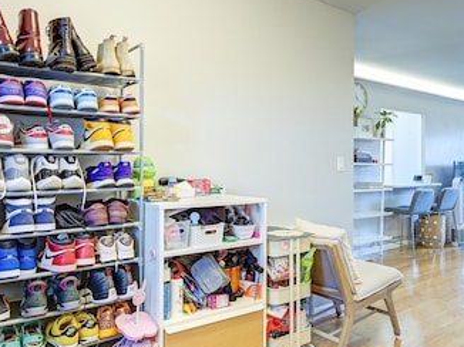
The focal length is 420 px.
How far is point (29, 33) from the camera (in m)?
1.729
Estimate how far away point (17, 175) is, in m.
1.699
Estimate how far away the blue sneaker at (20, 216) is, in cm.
168.8
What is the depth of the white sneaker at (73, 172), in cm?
183.5
